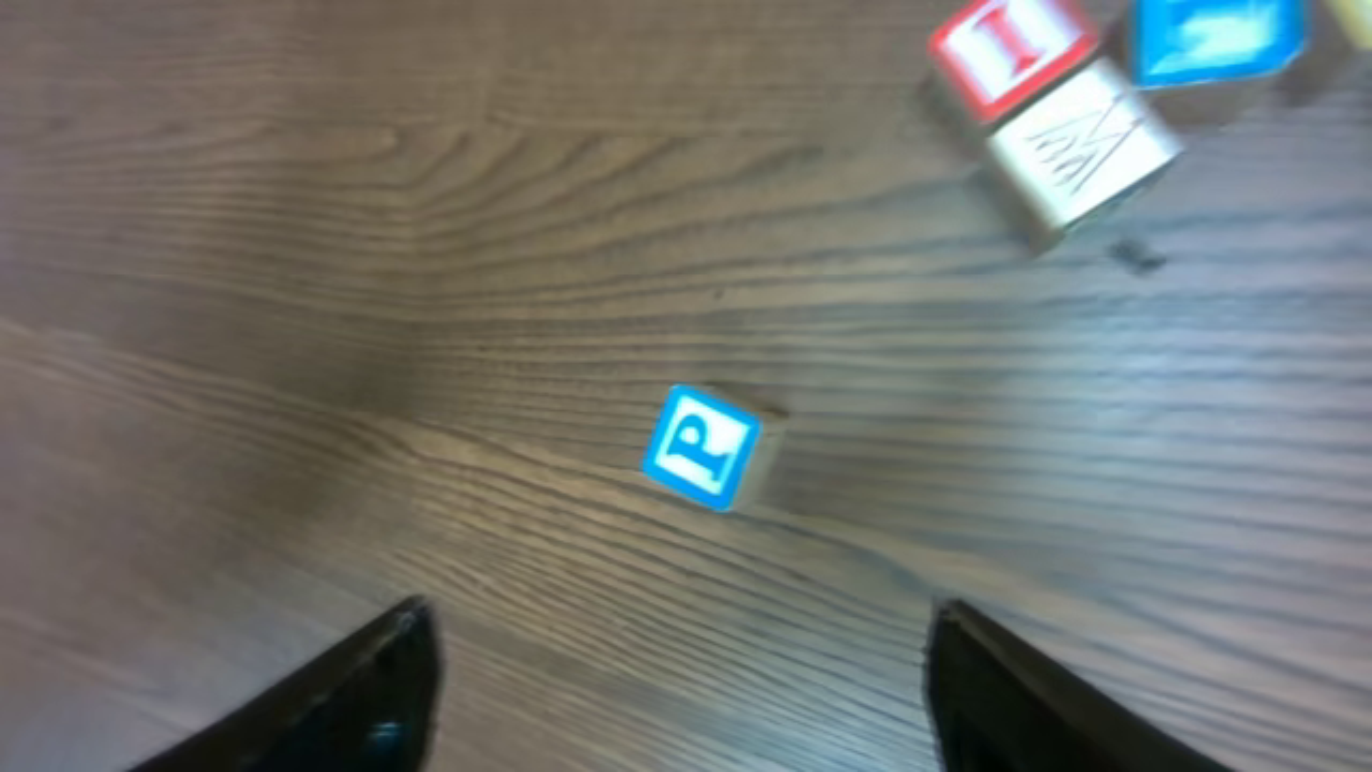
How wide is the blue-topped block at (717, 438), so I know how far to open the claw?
Maybe 3.1 centimetres.
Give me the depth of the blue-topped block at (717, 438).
The camera is 20.4 centimetres from the blue-topped block at (717, 438).
